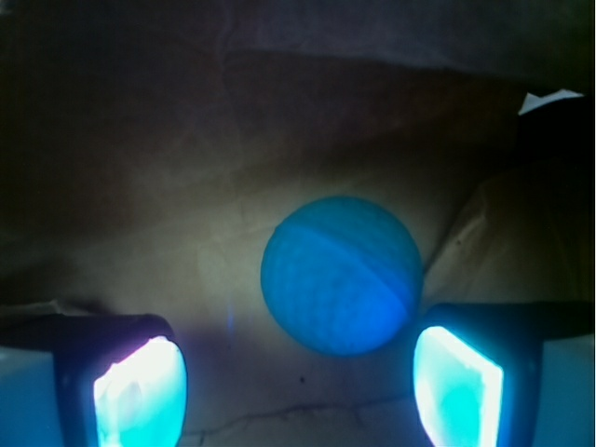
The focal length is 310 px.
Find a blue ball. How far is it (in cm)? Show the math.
Location: (340, 274)
Edges: (285, 219), (398, 331)
Size in pixels = sqrt((398 - 285)^2 + (331 - 219)^2) = 159 px
Physical size ≈ 3.6 cm
Distance from the camera = focal length * physical size / size in pixels = 310 * 3.6 / 159 = 7.0 cm
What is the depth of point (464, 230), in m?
0.091
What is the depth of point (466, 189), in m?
0.094
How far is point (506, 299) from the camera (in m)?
0.090
